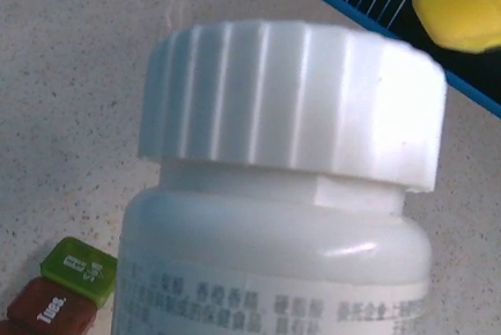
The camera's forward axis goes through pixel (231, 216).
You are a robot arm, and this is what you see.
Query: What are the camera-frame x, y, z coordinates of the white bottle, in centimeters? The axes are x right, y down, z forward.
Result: (0.4, 0.5, 4.8)
